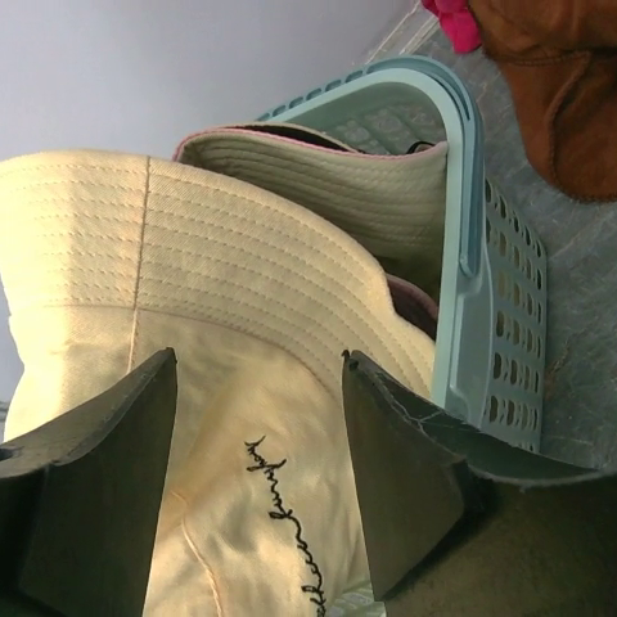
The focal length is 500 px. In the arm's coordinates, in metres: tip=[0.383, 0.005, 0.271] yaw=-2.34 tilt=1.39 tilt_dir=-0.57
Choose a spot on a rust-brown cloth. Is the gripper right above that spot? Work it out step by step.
Rust-brown cloth: pixel (589, 64)
Spot straight below the gripper: (560, 447)
Offset right in the picture ≈ 0.082 m
Offset up in the picture ≈ 0.229 m
Picture right, in the arm's axes = (cos(yaw), sin(yaw)) = (cos(-2.34), sin(-2.34)) = (-0.696, -0.718)
Picture up, in the arm's axes = (-sin(yaw), cos(yaw)) = (0.718, -0.696)
Move = offset right × picture right + offset up × picture up = 0.082 × (-0.696, -0.718) + 0.229 × (0.718, -0.696) = (0.107, -0.218) m
Goal = tip + move = (0.383, 0.005) + (0.107, -0.218) = (0.490, -0.213) m
Distance to move = √(0.107² + (-0.218)²) = 0.243 m
Lined up (within 0.02 m)? 0.243 ≥ 0.02, so no
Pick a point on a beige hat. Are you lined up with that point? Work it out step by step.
Beige hat: pixel (131, 256)
Spot straight below the gripper: (560, 447)
Offset right in the picture ≈ -0.046 m
Offset up in the picture ≈ 0.049 m
Picture right, in the arm's axes = (cos(yaw), sin(yaw)) = (cos(-2.34), sin(-2.34)) = (-0.696, -0.718)
Picture up, in the arm's axes = (-sin(yaw), cos(yaw)) = (0.718, -0.696)
Move = offset right × picture right + offset up × picture up = -0.046 × (-0.696, -0.718) + 0.049 × (0.718, -0.696) = (0.067, -0.001) m
Goal = tip + move = (0.383, 0.005) + (0.067, -0.001) = (0.450, 0.004) m
Distance to move = √(0.067² + (-0.001)²) = 0.067 m
Lined up (within 0.02 m)? 0.067 ≥ 0.02, so no
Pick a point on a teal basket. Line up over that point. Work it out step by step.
Teal basket: pixel (395, 103)
Spot straight below the gripper: (560, 447)
Offset right in the picture ≈ 0.008 m (as if seen from straight overhead; perspective puts the point's pixel left of the landing spot)
Offset up in the picture ≈ 0.163 m
Picture right, in the arm's axes = (cos(yaw), sin(yaw)) = (cos(-2.34), sin(-2.34)) = (-0.696, -0.718)
Picture up, in the arm's axes = (-sin(yaw), cos(yaw)) = (0.718, -0.696)
Move = offset right × picture right + offset up × picture up = 0.008 × (-0.696, -0.718) + 0.163 × (0.718, -0.696) = (0.111, -0.119) m
Goal = tip + move = (0.383, 0.005) + (0.111, -0.119) = (0.494, -0.114) m
Distance to move = √(0.111² + (-0.119)²) = 0.163 m
Lined up before the move (within 0.02 m)? 0.163 ≥ 0.02, so no
